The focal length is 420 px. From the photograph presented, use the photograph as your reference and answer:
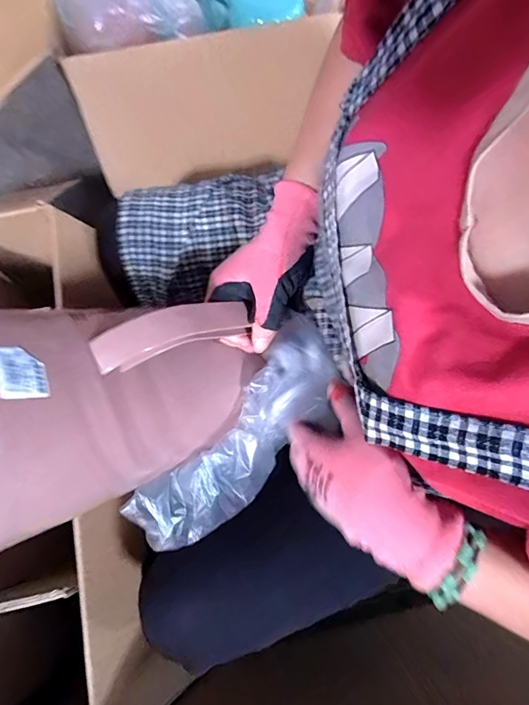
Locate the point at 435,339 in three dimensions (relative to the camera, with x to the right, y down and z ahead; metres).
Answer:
(0.087, -0.007, 0.212)

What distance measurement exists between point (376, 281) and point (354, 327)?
0.037 metres

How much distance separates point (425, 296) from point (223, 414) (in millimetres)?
207

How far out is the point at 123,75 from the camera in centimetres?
49.6

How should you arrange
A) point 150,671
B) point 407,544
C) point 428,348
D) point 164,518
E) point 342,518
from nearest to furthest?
point 428,348 < point 407,544 < point 342,518 < point 164,518 < point 150,671

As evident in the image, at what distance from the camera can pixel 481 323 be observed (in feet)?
0.668

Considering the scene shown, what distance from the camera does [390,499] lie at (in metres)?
0.255

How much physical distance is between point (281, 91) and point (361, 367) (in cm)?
46.2

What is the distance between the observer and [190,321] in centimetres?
29.0

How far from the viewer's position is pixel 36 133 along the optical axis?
1007 millimetres

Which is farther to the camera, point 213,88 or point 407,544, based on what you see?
point 213,88

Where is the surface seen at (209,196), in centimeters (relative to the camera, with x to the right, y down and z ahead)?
(-5.6, -16.0, 42.5)

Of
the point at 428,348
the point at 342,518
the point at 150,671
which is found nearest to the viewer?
the point at 428,348

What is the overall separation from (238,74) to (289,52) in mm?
70

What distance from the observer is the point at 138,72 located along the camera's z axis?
49.9cm

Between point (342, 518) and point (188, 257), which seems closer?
point (342, 518)

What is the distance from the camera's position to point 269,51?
0.521 metres

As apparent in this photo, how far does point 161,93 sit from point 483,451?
54.2cm

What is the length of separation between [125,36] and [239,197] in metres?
0.261

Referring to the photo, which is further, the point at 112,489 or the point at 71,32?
the point at 71,32

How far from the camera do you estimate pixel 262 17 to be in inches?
21.45

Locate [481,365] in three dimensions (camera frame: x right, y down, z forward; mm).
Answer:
(100, 6, 193)

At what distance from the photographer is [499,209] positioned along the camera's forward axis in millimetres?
194
